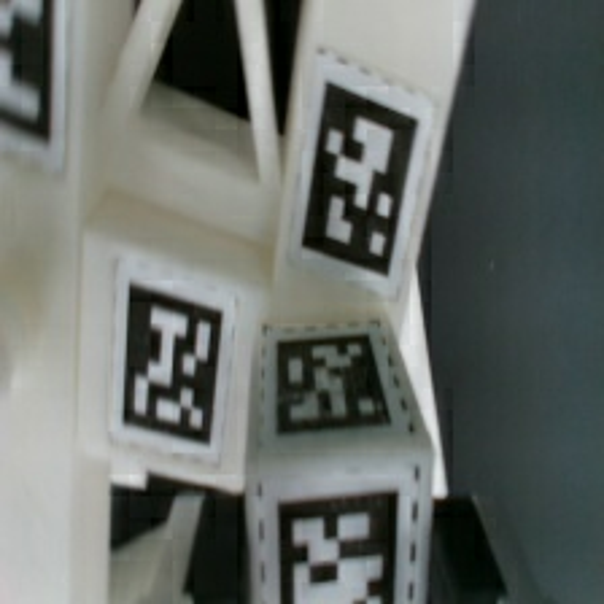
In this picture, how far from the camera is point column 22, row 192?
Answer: 0.090 meters
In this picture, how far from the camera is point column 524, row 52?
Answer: 0.185 meters
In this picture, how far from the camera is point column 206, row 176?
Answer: 0.101 meters
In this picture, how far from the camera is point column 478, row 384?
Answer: 0.223 meters
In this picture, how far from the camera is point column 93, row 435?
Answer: 0.104 meters
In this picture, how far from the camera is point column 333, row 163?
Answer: 0.094 meters
